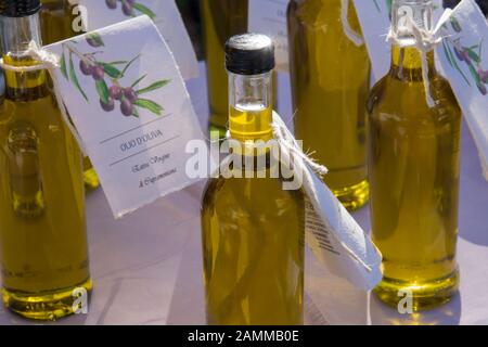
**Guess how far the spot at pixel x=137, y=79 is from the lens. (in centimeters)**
around 108.0 centimeters

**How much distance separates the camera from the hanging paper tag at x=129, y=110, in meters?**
around 1.074 meters

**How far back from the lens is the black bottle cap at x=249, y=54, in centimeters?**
around 92.0 centimeters

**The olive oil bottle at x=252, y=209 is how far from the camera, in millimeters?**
around 969 millimeters

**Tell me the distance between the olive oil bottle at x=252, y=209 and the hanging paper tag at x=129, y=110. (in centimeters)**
around 15.0 centimeters

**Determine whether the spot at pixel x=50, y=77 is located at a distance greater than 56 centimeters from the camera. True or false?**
true

